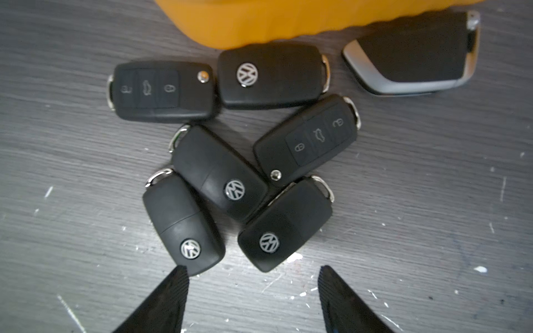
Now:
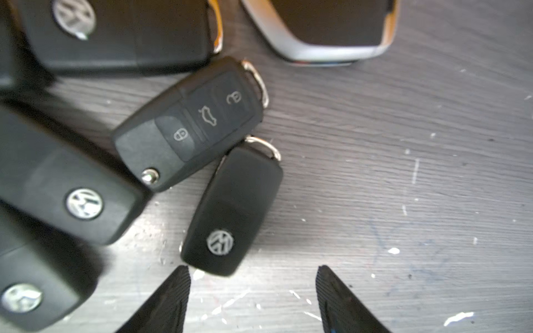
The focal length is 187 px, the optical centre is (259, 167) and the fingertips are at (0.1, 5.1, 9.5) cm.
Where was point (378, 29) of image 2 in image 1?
[459, 67]
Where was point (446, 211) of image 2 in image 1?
out of view
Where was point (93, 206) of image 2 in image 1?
[239, 192]
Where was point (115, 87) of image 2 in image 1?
[251, 116]
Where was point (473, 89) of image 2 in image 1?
out of view
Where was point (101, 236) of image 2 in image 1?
[240, 213]
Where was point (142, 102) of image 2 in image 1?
[268, 125]
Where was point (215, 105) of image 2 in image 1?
[325, 127]
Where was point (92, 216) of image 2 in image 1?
[237, 199]
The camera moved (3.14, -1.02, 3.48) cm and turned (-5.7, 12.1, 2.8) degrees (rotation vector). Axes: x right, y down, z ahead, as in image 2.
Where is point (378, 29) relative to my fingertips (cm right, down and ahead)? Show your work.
Same point in image 1: (459, 67)
Lens distortion: small
Corrected for the turn = (459, 67) rotated by (5.7, -12.1, -2.8) degrees = (392, 54)
Shift in y = 54 - 29 = 25 px
Pixels from centre = 54 - 167 = -113 px
Depth = (focal length * move down - pixels from centre * move ahead) / shift = (187 * (-1.02) - (-113) * 3.48) / 25 = (-190.74 - (-393.24)) / 25 = 202.5 / 25 = 8.1 cm
Right of the camera ~ 5.2 cm
Down from the camera ~ -5.6 cm
From the fingertips = (right, down, depth) - fingertips = (5.2, -5.6, 8.1) - (0.1, 5.1, 9.5) = (5.1, -10.7, -1.4) cm
Would the fingertips close on that exact spot? no
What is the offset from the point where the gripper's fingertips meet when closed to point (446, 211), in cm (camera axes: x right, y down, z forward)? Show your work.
Same point in image 1: out of view, so can't triangulate
Depth ~ 13.4 cm
Right of the camera ~ 13.5 cm
Down from the camera ~ 3.0 cm
From the fingertips = (right, down, depth) - fingertips = (13.5, 3.0, 13.4) - (0.1, 5.1, 9.5) = (13.4, -2.1, 3.9) cm
Would the fingertips close on that exact spot? no
